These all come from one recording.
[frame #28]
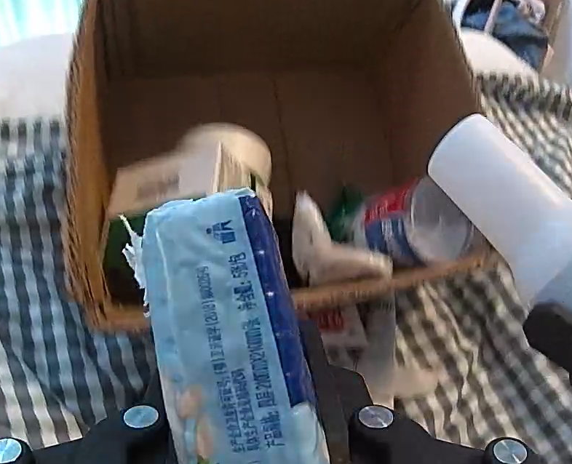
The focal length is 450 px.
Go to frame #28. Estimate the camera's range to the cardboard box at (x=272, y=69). 41.4 cm
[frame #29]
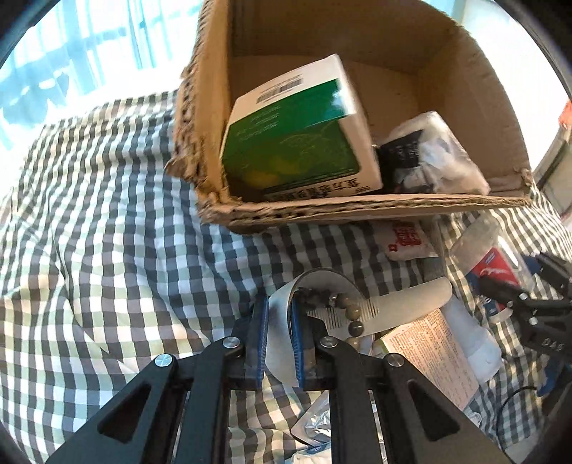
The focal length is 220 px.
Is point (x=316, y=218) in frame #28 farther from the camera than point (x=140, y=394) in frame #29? yep
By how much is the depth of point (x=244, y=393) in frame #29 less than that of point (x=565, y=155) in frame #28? 29.8 cm
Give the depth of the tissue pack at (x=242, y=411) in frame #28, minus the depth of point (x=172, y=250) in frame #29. -9.7 cm
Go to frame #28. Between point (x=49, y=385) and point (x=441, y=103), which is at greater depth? point (x=441, y=103)
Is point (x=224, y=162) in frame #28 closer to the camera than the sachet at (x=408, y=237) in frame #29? nope
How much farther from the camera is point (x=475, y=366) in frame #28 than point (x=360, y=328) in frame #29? 21.1 cm
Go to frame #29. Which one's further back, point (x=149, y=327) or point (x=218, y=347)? point (x=149, y=327)
